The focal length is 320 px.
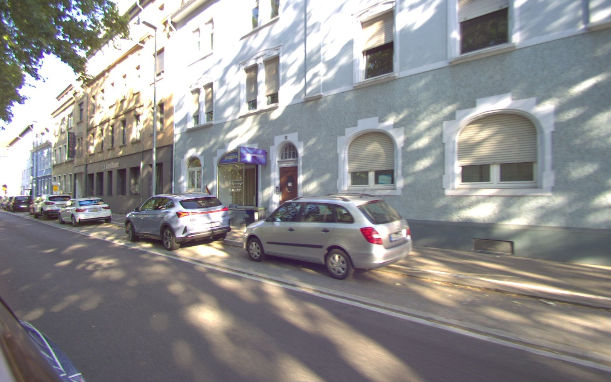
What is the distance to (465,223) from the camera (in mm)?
8119

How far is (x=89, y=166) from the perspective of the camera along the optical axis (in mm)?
28917

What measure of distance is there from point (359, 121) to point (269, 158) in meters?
4.34

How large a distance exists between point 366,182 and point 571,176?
5358mm

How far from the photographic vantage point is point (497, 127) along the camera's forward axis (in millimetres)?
7925

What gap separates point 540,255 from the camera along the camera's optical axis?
7.12m

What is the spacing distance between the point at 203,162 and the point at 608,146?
14.9 m

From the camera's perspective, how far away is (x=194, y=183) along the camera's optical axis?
17257mm

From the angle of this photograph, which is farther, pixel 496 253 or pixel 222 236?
pixel 222 236

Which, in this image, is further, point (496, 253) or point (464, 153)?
point (464, 153)

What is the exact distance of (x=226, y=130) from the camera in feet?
49.3

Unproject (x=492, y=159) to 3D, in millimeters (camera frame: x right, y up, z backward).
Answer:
(4824, 739, -7974)

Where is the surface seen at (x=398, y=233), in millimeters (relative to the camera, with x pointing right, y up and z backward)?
(1802, -783, -5859)

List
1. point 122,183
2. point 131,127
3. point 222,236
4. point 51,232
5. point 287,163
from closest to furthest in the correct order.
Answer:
1. point 222,236
2. point 287,163
3. point 51,232
4. point 131,127
5. point 122,183

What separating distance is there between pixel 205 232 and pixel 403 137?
6.35 metres

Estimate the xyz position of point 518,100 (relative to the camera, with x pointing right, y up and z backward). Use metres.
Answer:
(5.13, 2.05, -7.48)

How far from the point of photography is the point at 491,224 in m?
7.75

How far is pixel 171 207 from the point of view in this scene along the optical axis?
929 centimetres

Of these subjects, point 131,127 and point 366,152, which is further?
point 131,127

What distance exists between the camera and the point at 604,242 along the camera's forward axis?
6424 mm

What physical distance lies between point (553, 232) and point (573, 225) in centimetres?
38

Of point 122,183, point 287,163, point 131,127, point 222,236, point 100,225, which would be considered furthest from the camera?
point 122,183

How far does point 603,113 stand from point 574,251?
2.82 m
